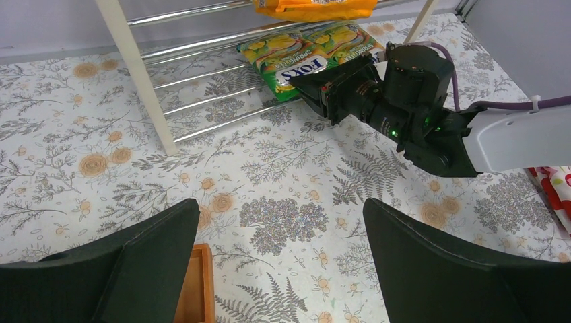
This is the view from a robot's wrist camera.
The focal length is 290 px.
| the floral cloth located at <89, 176> forward distance from tips along the approach axis | 177mm |
| gripper lateral delta to the floral cloth located at <89, 176> | 290mm to the left |
